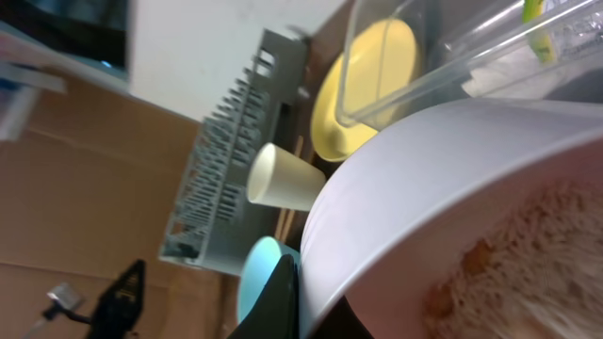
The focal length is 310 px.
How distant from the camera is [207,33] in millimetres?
718

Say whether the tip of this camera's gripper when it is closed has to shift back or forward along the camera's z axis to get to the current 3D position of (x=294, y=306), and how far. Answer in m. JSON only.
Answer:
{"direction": "back", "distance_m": 0.031}

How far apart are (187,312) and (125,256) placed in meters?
0.337

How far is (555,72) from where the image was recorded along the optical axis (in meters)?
0.186

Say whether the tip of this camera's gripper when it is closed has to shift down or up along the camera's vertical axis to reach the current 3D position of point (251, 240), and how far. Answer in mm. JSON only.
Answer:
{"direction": "down", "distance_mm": 81}

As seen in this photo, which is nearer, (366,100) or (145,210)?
(366,100)

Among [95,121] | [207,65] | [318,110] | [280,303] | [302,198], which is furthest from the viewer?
[95,121]

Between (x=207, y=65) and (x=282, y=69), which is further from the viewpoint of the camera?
(x=207, y=65)

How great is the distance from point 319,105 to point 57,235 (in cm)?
92.6

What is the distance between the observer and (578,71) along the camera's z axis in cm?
17.9

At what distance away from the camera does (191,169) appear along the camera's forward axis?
3.100 ft

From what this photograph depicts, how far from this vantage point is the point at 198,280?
806 millimetres

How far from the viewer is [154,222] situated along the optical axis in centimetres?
103.9

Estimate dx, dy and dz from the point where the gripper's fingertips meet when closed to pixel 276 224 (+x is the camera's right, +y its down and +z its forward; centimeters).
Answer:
(-3.5, 5.5, 39.3)

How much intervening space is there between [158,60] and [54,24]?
0.353m

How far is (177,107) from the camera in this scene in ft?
3.614

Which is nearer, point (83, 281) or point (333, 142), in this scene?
point (333, 142)

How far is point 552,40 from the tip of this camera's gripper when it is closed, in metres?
0.203

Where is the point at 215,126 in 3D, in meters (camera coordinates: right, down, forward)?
(-0.272, -0.135, 0.996)

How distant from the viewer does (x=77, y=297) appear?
0.475m

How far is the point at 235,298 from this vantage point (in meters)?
0.548

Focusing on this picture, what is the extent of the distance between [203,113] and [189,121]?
0.092m

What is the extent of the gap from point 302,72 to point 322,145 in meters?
0.266

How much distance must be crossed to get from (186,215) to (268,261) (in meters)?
0.551

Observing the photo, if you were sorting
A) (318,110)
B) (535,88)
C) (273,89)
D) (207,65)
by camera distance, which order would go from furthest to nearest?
(207,65)
(273,89)
(318,110)
(535,88)

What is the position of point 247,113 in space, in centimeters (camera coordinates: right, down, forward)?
(-9.3, -9.8, 55.1)

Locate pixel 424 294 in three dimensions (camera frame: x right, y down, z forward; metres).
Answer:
(0.057, 0.057, 0.137)
